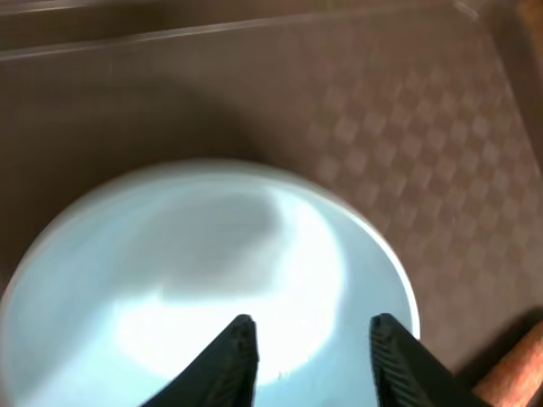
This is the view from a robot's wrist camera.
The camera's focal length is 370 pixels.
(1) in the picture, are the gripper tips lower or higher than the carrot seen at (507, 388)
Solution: higher
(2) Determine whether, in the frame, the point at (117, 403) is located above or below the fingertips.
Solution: below
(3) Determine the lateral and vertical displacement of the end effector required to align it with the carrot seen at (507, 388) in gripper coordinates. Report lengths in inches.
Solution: 3.9 right, 3.6 down
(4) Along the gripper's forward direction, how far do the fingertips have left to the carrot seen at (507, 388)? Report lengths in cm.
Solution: 5.3
